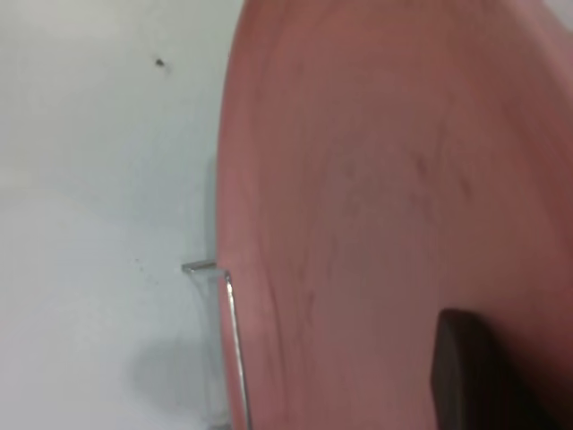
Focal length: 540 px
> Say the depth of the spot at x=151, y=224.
The camera is 11.5 inches from the spot at x=151, y=224.
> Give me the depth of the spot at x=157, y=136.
Depth: 12.0 inches.
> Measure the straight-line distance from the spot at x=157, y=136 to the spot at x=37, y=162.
Approximately 2.5 inches.
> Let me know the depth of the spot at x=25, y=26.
Looks like 11.8 inches.
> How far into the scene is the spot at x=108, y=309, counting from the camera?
About 11.0 inches from the camera.
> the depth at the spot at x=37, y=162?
It's about 11.2 inches away.
